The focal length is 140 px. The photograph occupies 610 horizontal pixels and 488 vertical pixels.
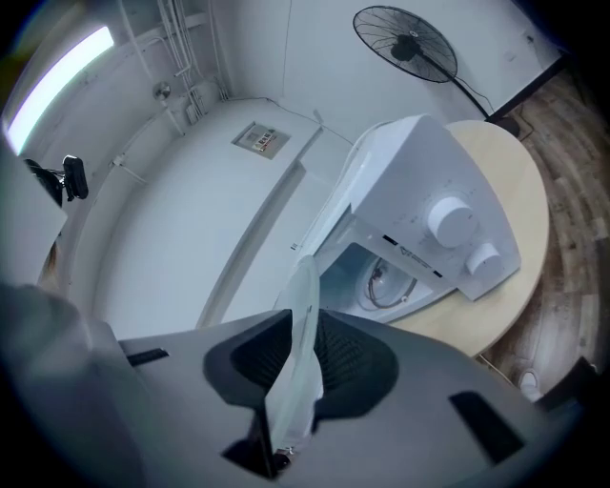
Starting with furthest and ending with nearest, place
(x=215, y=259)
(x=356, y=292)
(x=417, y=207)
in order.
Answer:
(x=215, y=259)
(x=356, y=292)
(x=417, y=207)

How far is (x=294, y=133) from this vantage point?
1490mm

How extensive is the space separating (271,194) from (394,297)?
1305 mm

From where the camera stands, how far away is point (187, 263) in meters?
1.04

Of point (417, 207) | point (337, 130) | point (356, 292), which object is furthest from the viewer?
point (337, 130)

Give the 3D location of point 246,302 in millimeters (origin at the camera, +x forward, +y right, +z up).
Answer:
(1185, -534, -582)

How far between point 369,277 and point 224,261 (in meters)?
1.12

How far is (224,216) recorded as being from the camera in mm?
1178

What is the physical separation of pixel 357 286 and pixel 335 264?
0.418ft

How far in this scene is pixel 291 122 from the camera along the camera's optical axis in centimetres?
152.8

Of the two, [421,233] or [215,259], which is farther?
[215,259]

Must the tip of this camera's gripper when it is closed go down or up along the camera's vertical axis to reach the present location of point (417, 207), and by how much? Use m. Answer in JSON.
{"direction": "up", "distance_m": 0.078}

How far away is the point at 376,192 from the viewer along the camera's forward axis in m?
0.10

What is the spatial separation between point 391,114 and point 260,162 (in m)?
1.44

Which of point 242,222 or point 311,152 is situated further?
point 311,152

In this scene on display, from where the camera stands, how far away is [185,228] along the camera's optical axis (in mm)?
1095

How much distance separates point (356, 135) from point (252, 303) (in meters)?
2.15

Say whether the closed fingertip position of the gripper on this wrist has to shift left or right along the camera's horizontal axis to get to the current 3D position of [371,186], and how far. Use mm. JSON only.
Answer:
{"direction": "right", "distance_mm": 58}

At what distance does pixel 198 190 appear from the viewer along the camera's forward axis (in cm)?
118.2

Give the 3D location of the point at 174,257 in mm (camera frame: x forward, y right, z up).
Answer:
(1028, -1175, -176)

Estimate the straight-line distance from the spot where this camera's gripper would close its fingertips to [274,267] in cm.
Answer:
123.6

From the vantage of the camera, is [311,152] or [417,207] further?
[311,152]

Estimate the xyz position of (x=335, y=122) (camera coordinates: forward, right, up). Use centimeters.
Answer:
(144.7, 36.9, 140.3)

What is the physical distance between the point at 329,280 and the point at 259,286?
3.069 ft

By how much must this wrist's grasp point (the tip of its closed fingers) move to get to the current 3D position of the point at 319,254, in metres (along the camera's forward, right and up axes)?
(0.096, 0.027, 0.031)

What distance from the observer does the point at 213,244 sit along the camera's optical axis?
111.5 centimetres

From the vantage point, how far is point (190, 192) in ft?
3.82
